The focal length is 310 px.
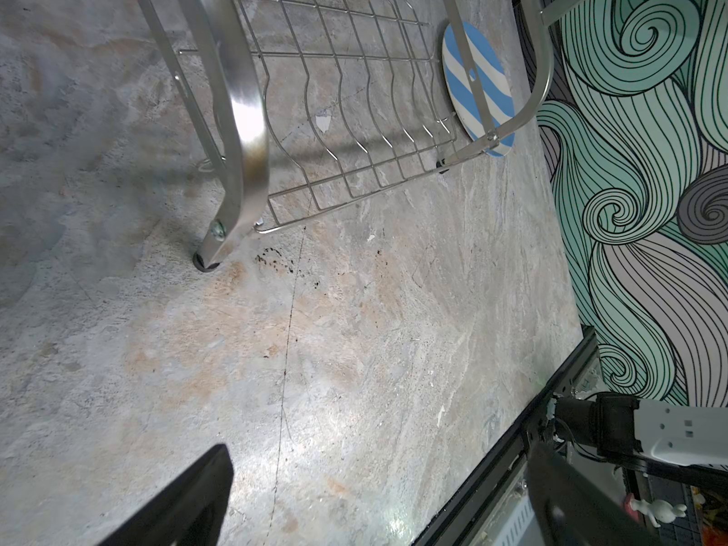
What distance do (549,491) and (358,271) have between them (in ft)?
0.77

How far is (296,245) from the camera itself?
26.5 centimetres

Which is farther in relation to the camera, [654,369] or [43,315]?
[654,369]

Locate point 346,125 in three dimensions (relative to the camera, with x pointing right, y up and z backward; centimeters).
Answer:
(-1.7, 14.0, -31.6)

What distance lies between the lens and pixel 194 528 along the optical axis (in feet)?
0.25

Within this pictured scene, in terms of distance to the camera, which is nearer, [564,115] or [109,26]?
[109,26]

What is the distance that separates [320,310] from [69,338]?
0.15 metres

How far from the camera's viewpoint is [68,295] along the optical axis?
178mm

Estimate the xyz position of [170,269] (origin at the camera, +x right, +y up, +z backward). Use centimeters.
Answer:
(-12.6, 0.2, -20.8)

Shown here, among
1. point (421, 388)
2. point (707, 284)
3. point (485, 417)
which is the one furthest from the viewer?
point (707, 284)

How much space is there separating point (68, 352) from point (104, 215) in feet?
0.24

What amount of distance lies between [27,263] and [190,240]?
0.251 ft

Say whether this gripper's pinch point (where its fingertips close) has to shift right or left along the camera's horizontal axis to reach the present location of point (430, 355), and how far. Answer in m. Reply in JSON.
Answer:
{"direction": "right", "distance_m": 0.073}

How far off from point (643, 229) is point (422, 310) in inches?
22.58

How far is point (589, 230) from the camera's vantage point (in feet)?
2.18

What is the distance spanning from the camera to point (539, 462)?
8.3 cm

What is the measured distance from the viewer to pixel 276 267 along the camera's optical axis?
9.90 inches

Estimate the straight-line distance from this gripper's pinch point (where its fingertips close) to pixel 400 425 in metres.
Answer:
0.23

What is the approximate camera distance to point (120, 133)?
0.20 metres

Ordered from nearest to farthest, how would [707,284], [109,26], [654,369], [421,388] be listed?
[109,26] < [421,388] < [707,284] < [654,369]

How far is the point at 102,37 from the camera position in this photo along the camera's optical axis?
206 millimetres

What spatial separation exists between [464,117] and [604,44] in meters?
0.41

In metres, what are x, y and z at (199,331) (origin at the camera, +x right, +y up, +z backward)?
(-0.111, -0.037, -0.213)

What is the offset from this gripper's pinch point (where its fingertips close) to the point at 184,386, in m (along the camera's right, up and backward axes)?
(-0.120, -0.016, -0.110)

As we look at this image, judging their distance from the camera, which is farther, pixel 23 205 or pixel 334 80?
pixel 334 80

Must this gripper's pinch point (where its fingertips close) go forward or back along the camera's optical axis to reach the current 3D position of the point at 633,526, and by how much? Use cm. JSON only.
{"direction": "back", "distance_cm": 3.4}

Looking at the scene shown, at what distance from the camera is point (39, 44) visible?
0.19m
